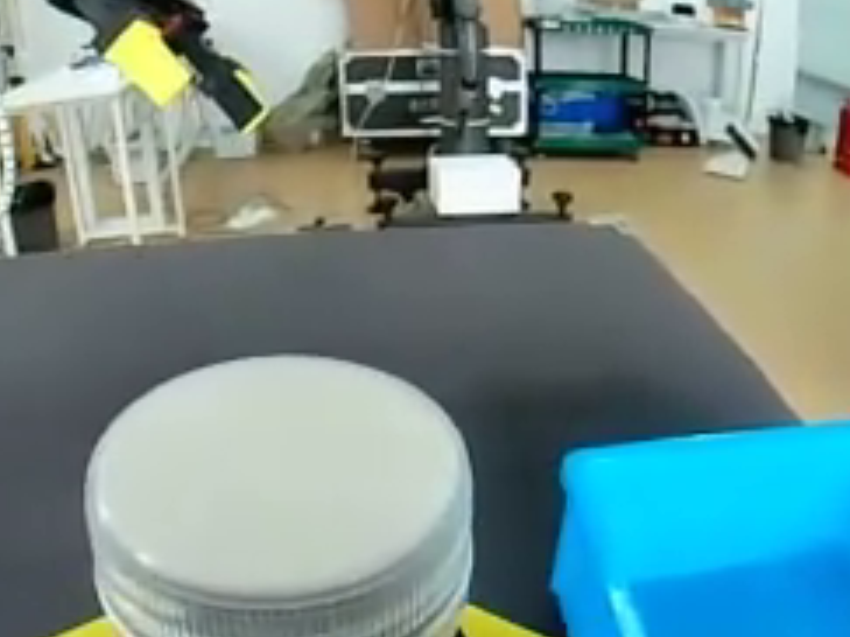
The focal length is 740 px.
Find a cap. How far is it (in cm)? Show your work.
Position in the image: (274, 502)
Endpoints: (92, 542), (470, 542)
Apparent span = 470 − 92 = 378 px
Actual span ≈ 4.0 cm
Depth = focal length × actual span ÷ apparent span = 740 × 4.0 ÷ 378 = 7.8 cm
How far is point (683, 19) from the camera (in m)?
3.733
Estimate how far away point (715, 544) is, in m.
0.283
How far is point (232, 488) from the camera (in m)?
0.078
